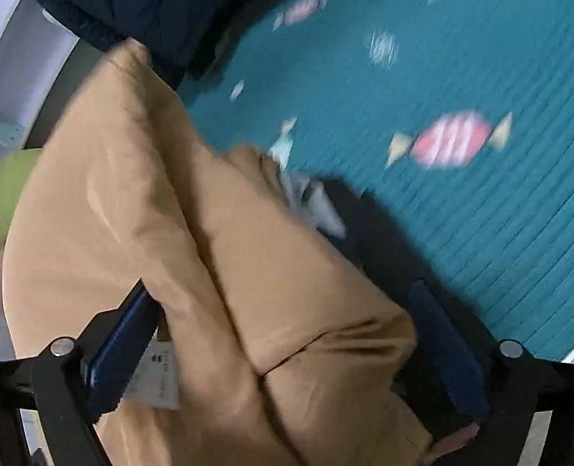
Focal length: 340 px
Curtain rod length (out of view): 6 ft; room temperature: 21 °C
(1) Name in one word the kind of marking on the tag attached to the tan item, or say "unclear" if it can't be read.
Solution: unclear
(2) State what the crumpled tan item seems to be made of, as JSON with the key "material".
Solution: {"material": "fabric"}
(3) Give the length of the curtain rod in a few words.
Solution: 6 ft
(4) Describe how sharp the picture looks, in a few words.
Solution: Soft and somewhat blurry
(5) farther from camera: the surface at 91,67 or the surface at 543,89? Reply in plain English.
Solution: The surface at 91,67 is more distant.
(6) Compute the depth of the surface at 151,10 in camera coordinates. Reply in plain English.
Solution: The depth is 0.577 metres.
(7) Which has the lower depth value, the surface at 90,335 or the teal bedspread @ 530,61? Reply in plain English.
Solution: The surface at 90,335, I think.
